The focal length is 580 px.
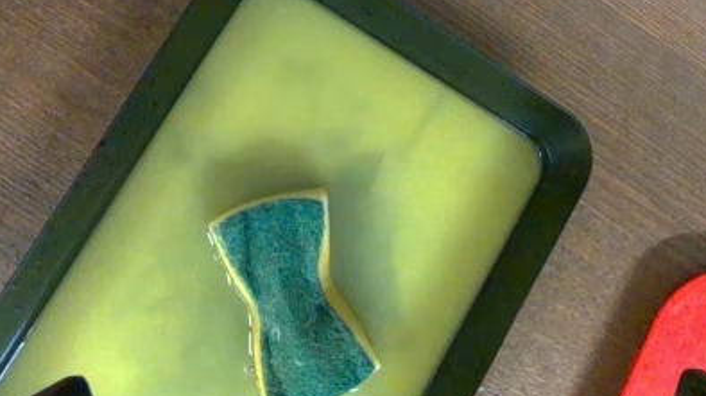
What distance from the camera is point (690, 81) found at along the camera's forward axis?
314 millimetres

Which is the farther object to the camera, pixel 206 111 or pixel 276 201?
pixel 206 111

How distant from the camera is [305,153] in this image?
0.28m

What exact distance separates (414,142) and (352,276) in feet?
0.24

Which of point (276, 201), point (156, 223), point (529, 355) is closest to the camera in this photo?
point (276, 201)

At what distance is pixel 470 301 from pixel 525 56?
0.13 meters

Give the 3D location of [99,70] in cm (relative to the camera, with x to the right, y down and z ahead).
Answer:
(-11.6, -5.9, 27.5)

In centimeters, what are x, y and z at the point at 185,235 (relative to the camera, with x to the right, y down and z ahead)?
(-7.6, 1.7, 27.2)

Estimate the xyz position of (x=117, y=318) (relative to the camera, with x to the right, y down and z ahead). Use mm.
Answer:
(-105, 54, 267)

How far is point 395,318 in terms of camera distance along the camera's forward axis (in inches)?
11.16

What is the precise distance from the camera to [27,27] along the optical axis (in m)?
0.27

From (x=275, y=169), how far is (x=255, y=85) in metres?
0.04

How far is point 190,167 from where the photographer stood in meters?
0.27

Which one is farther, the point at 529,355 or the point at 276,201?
the point at 529,355

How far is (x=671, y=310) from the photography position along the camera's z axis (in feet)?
0.99

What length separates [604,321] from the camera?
0.30 m

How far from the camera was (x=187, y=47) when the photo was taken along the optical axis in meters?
0.26

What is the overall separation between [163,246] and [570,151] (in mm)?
193

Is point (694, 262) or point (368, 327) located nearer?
point (368, 327)

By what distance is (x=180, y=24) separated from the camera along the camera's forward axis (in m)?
0.24

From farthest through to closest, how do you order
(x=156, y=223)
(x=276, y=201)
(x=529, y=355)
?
1. (x=529, y=355)
2. (x=156, y=223)
3. (x=276, y=201)

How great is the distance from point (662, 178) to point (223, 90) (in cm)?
23.6

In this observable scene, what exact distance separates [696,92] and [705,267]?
99 millimetres
